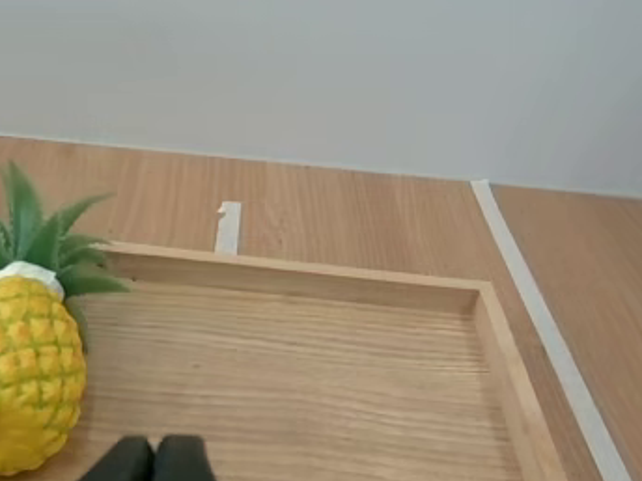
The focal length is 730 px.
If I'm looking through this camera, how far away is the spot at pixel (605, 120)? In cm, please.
about 48.2 centimetres
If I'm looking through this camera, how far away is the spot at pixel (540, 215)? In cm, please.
about 47.4 centimetres
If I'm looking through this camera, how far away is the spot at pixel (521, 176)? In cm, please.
about 50.1 centimetres
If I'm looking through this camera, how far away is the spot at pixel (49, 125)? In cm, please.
about 46.6 centimetres
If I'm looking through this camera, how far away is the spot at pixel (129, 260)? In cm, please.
about 33.8 centimetres
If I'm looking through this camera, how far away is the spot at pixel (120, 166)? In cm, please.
about 45.3 centimetres
